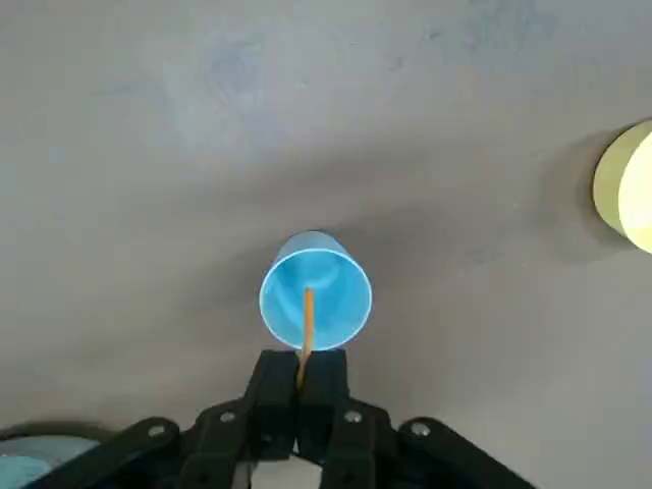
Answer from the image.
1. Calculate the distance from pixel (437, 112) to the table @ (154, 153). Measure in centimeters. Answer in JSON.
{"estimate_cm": 22.5}
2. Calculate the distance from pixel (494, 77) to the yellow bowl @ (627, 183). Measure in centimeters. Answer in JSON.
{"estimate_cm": 13.2}
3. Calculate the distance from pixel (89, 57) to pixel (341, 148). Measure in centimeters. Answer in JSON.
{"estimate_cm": 19.5}
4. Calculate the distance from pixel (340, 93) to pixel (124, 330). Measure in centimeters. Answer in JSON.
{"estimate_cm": 27.3}
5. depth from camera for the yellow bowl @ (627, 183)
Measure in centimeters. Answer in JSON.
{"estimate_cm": 30.3}
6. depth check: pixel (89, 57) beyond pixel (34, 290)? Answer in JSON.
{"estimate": false}
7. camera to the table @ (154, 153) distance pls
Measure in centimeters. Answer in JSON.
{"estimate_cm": 30.4}
